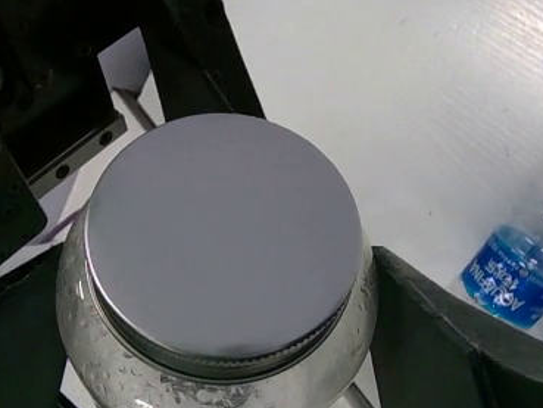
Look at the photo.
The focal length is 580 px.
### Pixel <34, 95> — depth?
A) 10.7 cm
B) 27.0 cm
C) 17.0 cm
C)

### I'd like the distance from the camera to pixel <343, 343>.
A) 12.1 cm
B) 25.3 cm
A)

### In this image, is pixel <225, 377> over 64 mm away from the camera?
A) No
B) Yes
B)

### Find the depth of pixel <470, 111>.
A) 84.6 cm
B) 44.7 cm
B)

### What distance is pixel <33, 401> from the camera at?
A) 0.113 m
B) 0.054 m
A)

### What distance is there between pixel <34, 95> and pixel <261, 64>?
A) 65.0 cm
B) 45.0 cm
B)

